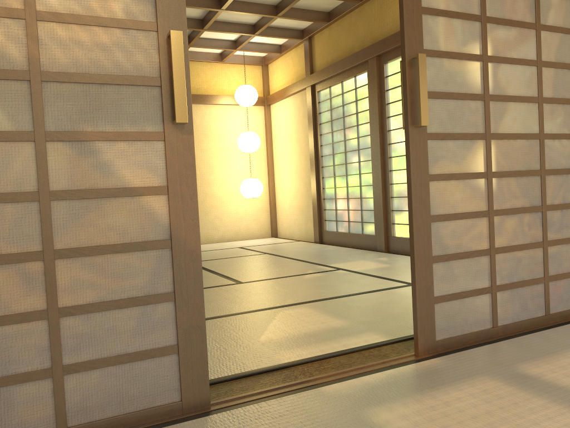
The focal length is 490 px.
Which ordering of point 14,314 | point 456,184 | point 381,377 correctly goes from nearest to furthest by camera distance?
point 14,314, point 381,377, point 456,184

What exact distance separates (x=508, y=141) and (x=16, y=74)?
2.08 meters

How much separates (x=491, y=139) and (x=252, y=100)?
18.3ft

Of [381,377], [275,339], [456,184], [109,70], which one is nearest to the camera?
[109,70]

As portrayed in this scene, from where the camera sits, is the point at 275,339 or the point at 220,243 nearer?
the point at 275,339

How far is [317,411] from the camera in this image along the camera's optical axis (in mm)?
1653

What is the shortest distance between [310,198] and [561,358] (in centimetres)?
536

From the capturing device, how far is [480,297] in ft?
7.56

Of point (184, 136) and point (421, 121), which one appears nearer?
point (184, 136)

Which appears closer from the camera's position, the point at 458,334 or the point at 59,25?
the point at 59,25

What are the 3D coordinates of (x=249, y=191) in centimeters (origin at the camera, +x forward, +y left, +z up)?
(753, 55, 34)

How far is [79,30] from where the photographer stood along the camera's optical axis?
1.54 meters

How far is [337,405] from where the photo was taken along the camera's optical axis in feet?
5.55

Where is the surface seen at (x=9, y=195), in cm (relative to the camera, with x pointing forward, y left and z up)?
(146, 81, 6)

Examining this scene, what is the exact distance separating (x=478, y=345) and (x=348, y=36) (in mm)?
4788

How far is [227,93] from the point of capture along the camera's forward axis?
26.4ft

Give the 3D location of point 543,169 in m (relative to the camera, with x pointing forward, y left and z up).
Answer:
(2.48, -1.30, 0.22)

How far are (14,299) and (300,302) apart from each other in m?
2.08

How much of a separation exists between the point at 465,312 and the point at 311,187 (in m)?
4.93

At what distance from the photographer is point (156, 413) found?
1648mm

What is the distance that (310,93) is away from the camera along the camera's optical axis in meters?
6.95

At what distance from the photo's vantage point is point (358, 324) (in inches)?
106

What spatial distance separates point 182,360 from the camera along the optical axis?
1.68m
